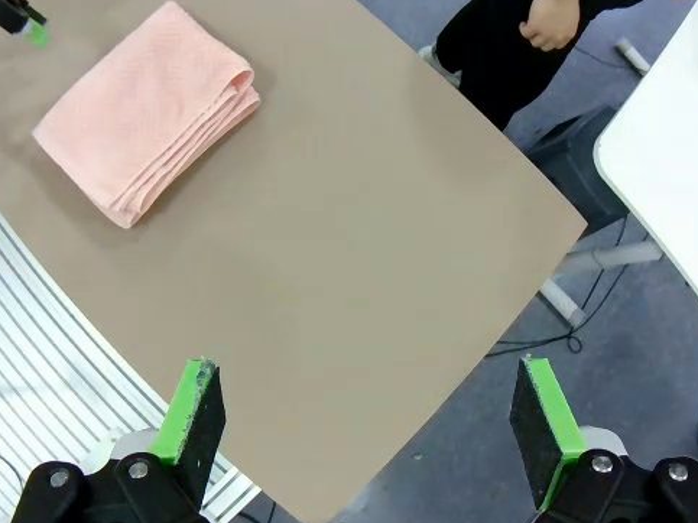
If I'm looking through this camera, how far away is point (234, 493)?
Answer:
78.2 centimeters, roughly.
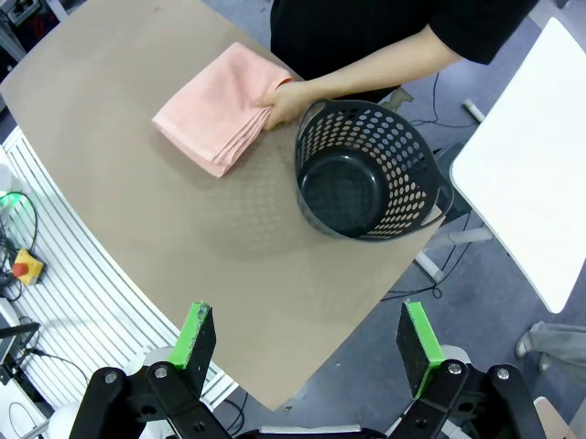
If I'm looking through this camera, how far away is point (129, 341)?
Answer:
75.4 centimeters, roughly.
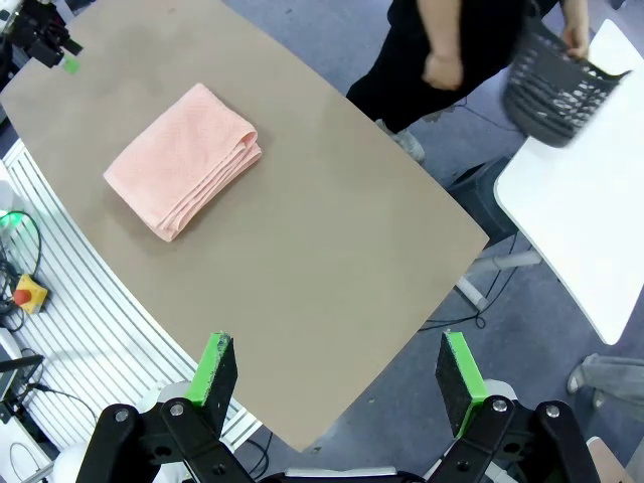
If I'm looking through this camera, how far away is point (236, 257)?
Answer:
67.7 centimeters, roughly.
